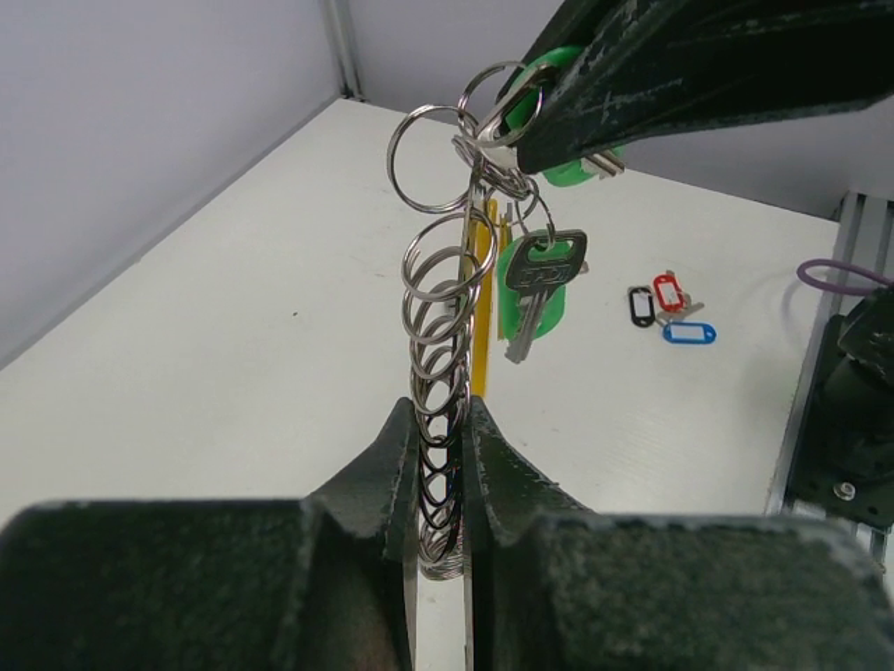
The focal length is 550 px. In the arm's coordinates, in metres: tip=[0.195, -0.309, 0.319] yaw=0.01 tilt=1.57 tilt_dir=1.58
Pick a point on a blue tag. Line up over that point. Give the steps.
Blue tag: pixel (678, 332)
Going straight down, the gripper lands at: (447, 407)
Gap right in the image: about 0.195 m
Gap up in the image: about 0.261 m
Image right, in the arm's axes = (cos(yaw), sin(yaw)) = (cos(0.01), sin(0.01)) = (1.000, 0.010)
Image up, in the arm's axes = (-sin(yaw), cos(yaw)) = (-0.010, 1.000)
Move = gap right * image right + gap up * image up = 0.195 * (1.000, 0.010) + 0.261 * (-0.010, 1.000) = (0.192, 0.263) m
Goal = tip + move = (0.195, -0.309) + (0.192, 0.263) = (0.387, -0.046) m
Length of the move = sqrt(0.192^2 + 0.263^2) = 0.326 m
Already lined up (within 0.02 m)? 0.326 >= 0.02, so no
